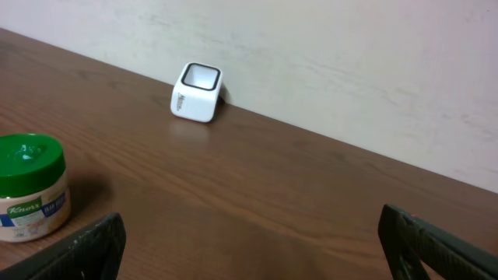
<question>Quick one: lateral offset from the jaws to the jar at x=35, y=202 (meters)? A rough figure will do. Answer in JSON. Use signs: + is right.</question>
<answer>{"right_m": -0.18}</answer>
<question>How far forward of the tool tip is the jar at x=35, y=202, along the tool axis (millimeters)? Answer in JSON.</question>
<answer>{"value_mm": 100}</answer>
